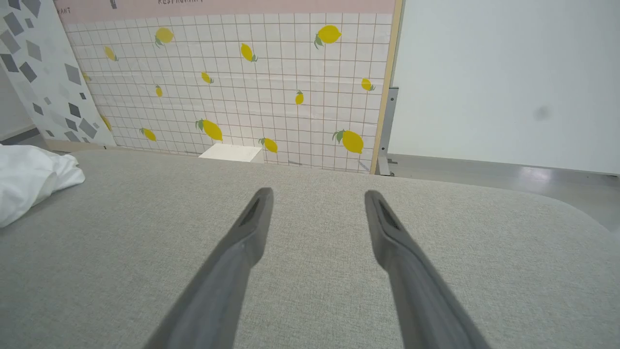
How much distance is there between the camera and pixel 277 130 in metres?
0.949

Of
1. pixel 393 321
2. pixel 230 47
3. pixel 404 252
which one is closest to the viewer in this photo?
pixel 404 252

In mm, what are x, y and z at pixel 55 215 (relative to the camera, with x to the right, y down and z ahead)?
(-359, 59, 322)

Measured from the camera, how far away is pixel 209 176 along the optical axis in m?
0.411

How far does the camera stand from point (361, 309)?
8.49 inches

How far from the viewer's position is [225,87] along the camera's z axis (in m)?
0.900

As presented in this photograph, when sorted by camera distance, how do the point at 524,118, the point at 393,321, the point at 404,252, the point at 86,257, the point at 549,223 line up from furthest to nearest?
1. the point at 524,118
2. the point at 549,223
3. the point at 86,257
4. the point at 393,321
5. the point at 404,252

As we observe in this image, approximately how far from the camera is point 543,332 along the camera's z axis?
0.672ft

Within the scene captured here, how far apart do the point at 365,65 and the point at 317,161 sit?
1.298 feet

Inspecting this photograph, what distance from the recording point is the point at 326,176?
415mm

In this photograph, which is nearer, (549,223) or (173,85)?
(549,223)

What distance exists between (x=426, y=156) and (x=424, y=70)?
37.0 cm

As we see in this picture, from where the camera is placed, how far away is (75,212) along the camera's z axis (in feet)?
1.076

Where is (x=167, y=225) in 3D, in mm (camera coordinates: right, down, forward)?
(-183, 66, 304)

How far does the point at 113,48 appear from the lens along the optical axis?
904mm

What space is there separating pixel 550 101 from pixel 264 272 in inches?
46.59

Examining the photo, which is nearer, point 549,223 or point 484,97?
point 549,223

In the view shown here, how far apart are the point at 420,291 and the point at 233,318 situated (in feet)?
0.172

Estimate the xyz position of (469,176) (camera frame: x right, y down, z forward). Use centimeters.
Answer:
(71.0, 1.2, 105.5)

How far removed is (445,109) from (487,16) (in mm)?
326

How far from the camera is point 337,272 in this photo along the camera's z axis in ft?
0.812

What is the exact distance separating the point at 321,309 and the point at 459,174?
42.64 inches

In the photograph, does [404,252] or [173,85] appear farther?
[173,85]
